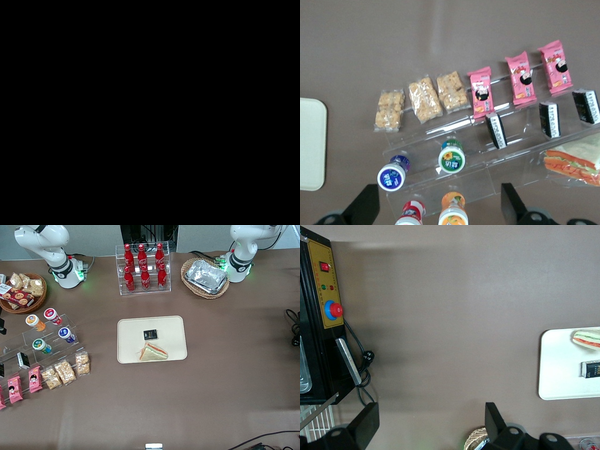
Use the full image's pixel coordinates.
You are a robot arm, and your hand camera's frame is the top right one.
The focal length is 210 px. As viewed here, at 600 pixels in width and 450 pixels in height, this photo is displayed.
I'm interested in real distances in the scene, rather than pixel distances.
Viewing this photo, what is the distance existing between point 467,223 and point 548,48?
0.43 meters

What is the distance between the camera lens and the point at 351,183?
2.007 feet

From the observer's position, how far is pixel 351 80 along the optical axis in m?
0.58

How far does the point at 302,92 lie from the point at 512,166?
0.63m

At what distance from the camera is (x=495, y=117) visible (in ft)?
1.47

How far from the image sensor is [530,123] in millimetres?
584

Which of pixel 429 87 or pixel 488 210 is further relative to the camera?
pixel 488 210

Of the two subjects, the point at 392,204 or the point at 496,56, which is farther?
the point at 392,204

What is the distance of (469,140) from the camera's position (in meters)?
0.59

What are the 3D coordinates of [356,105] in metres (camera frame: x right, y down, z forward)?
(-0.260, -0.019, 0.589)

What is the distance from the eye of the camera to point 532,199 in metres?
0.61

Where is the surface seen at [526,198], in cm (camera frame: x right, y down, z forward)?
(22.8, 25.5, 61.0)

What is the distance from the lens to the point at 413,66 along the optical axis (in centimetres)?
57.6

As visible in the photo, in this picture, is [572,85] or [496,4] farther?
[496,4]

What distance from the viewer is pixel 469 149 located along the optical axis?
1.947 ft

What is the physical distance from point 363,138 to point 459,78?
31.9 cm

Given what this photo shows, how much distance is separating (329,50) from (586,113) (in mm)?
666

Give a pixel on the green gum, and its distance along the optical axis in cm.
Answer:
(452, 157), 43.3 cm
